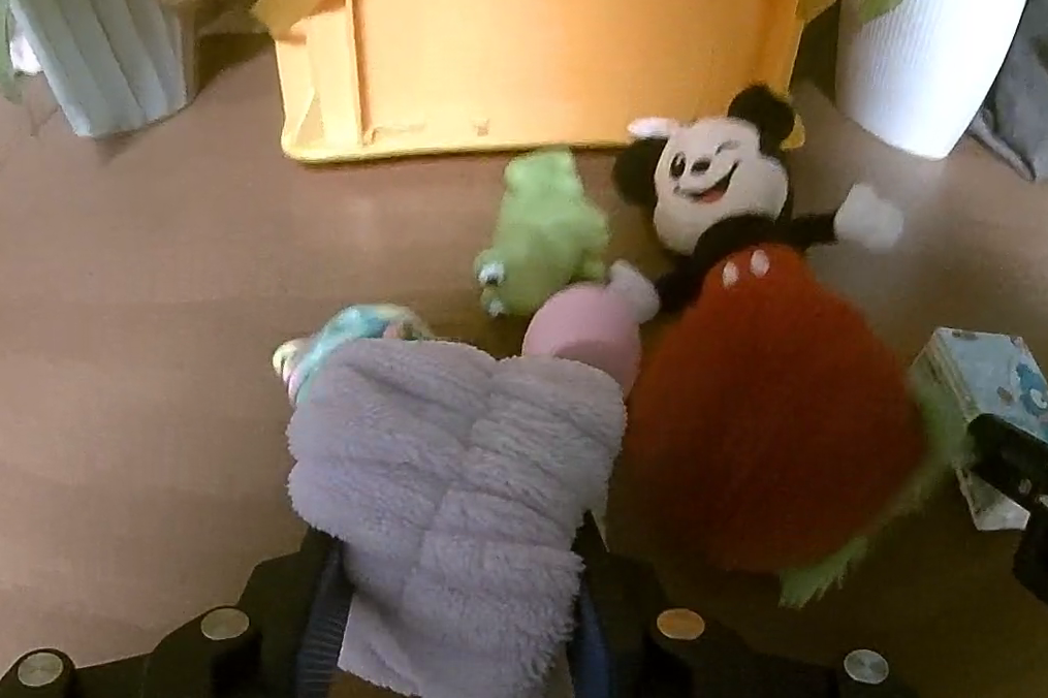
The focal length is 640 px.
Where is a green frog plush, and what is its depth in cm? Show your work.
Pixel: (552, 232)
Endpoints: (476, 260), (591, 202)
Apparent size = √((591 − 476)² + (260 − 202)²) = 129 px
Physical size ≈ 4.4 cm
Distance from the camera = focal length × physical size / apparent size = 640 × 4.4 / 129 = 21.8 cm
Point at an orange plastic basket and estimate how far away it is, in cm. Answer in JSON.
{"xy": [581, 12], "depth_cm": 26.0}
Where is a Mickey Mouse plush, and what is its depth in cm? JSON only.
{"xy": [776, 433], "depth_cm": 12.7}
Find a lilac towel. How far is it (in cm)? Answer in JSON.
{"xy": [455, 470], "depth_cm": 10.2}
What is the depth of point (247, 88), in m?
0.383
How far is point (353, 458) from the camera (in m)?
0.104
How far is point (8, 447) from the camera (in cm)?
19.3
